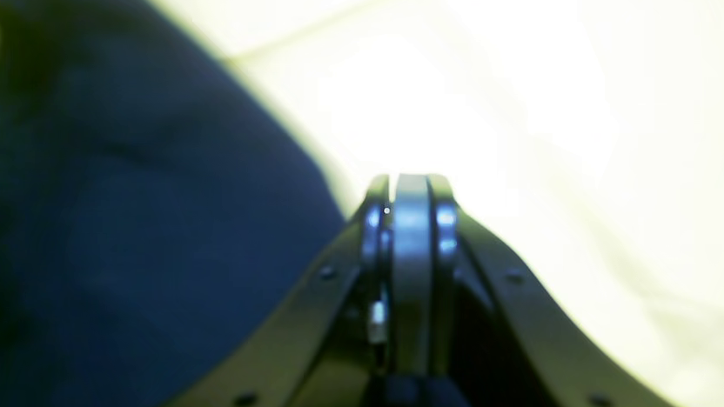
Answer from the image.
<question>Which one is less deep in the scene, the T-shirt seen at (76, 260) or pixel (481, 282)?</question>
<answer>pixel (481, 282)</answer>
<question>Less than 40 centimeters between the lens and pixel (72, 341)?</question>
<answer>Yep</answer>
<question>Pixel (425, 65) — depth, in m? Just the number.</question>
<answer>0.227</answer>
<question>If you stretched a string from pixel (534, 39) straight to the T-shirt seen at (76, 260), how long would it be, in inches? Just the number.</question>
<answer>8.9</answer>
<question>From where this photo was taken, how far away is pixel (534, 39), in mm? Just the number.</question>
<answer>237</answer>
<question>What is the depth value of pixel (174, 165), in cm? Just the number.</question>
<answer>20.7</answer>
